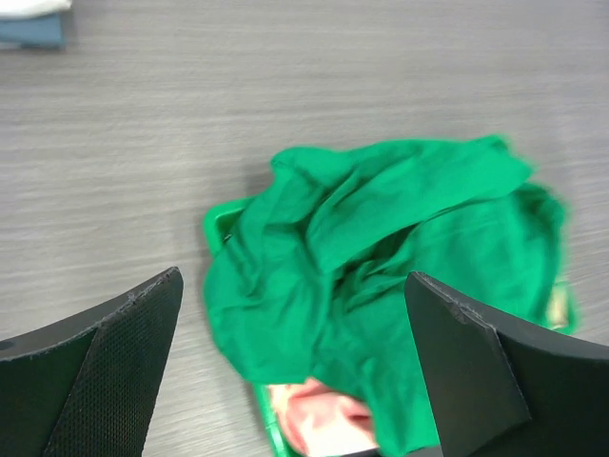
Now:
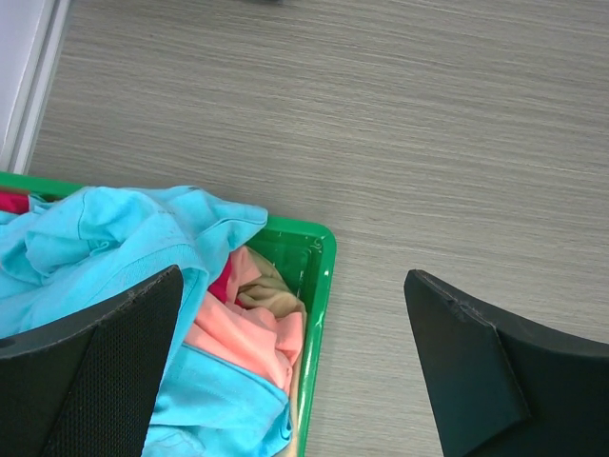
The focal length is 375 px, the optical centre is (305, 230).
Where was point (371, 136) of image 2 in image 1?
[192, 159]
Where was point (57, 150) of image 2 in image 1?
out of view
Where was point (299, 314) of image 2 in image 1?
hidden
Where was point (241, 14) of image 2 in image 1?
[20, 67]
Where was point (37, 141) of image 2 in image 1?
out of view
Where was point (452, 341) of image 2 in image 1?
on the gripper
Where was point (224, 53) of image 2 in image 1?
[13, 111]
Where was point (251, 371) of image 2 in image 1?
hidden
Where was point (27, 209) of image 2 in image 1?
out of view
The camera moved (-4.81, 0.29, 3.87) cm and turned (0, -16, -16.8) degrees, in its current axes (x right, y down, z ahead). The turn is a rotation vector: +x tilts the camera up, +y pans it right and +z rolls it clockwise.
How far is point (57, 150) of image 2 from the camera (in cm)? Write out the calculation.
Same point in image 1: out of view, so can't triangulate
Depth by eye: about 36.2 cm
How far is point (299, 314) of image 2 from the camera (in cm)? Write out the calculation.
Same point in image 1: hidden, so can't triangulate
Depth by eye: about 30.0 cm
